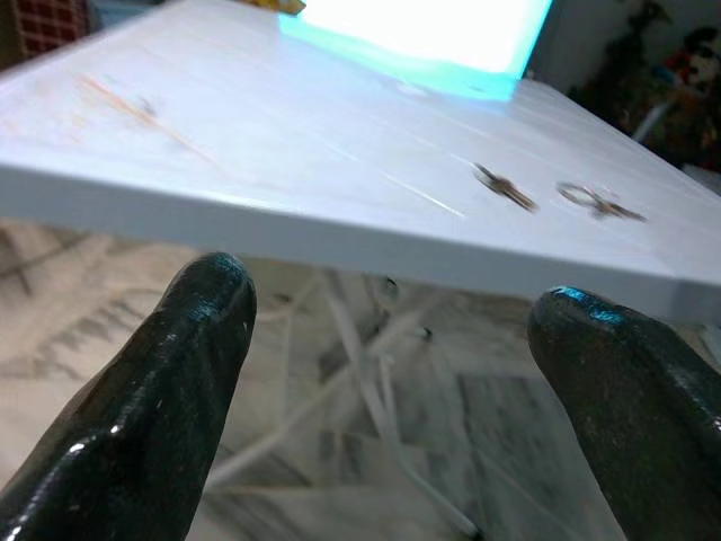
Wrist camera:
For this image, determine the depth of pixel 461,486. 38.0 in
Which is the far one, pixel 277,524 or pixel 204,142? pixel 277,524
Which one is closer to the lens, pixel 376,193 or pixel 578,333, in this image? pixel 578,333
